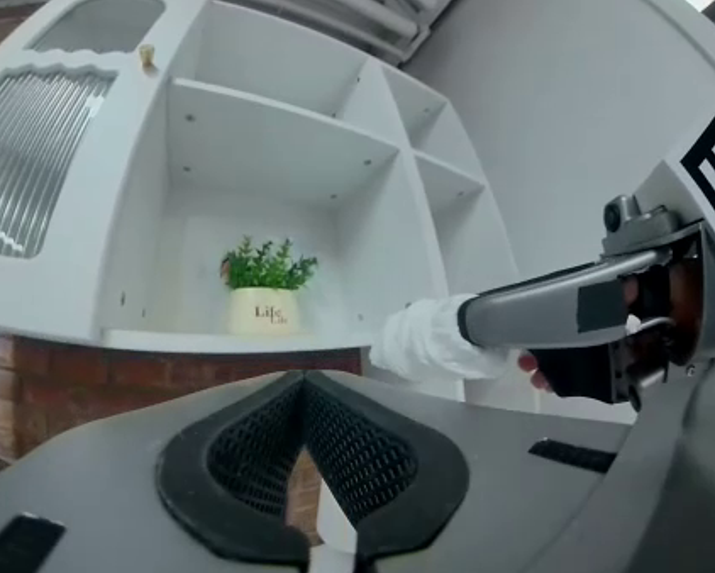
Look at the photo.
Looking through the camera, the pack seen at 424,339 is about 15.6 cm away.
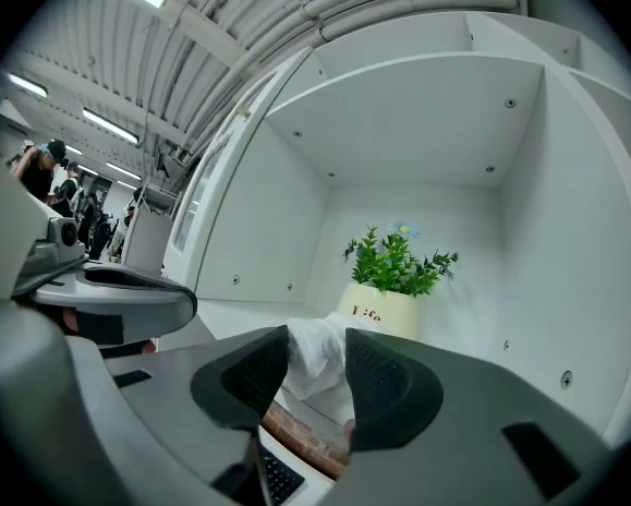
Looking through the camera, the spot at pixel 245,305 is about 24.1 cm away.
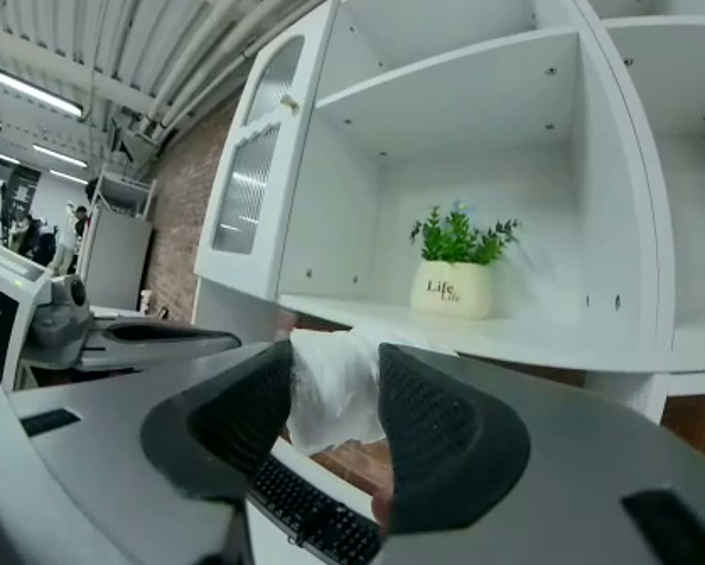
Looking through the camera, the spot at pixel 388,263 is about 52.7 cm away.
